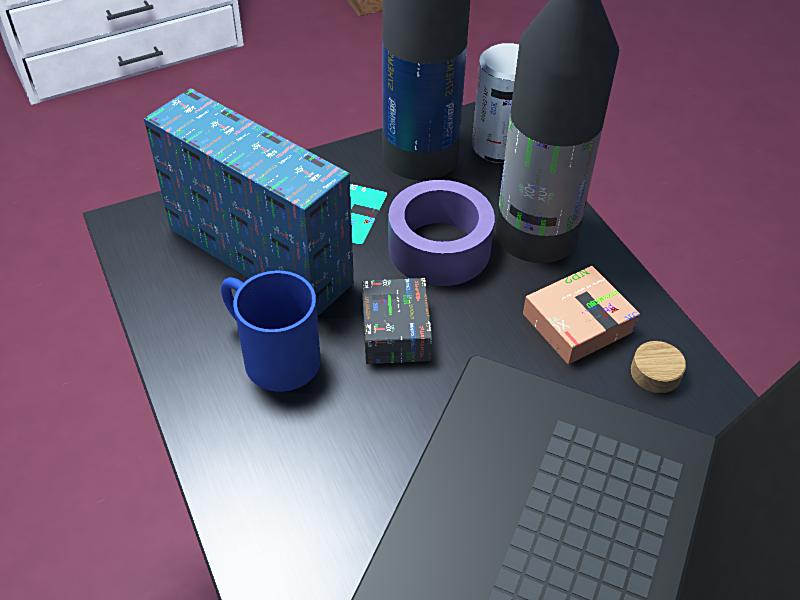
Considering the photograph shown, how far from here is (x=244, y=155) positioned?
2.780 ft

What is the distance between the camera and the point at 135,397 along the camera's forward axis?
1780 mm

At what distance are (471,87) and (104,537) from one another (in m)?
1.468

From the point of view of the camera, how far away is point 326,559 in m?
0.747

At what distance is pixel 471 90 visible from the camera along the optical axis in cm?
244.0

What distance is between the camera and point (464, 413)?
0.827 meters

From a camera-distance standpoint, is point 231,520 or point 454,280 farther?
point 454,280

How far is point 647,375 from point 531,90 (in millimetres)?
278

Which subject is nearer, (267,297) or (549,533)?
(549,533)

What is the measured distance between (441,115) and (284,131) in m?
1.389

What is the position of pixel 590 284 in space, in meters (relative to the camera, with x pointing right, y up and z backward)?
(0.187, 0.015, -0.911)

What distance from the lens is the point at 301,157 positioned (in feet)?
2.777

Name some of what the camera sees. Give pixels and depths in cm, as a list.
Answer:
- box [580, 314]: 88.5 cm

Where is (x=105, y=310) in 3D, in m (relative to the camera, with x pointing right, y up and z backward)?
(-0.610, -0.022, -1.923)

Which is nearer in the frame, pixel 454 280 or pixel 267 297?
pixel 267 297

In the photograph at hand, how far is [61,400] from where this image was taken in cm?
177.3

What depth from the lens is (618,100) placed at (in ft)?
7.939

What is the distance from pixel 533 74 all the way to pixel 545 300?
21.7 cm
